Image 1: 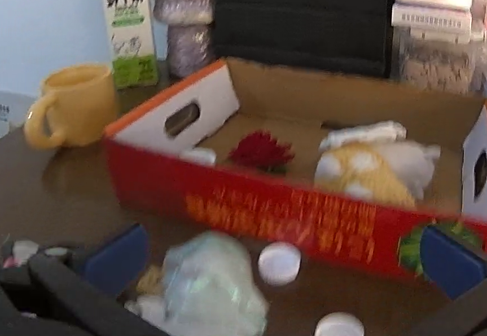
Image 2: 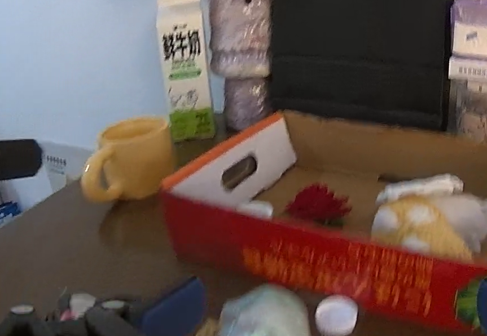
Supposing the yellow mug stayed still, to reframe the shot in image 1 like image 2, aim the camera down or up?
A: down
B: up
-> B
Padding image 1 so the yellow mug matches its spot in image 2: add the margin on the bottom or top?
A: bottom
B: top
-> B
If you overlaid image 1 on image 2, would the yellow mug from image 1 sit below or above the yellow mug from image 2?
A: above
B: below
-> A
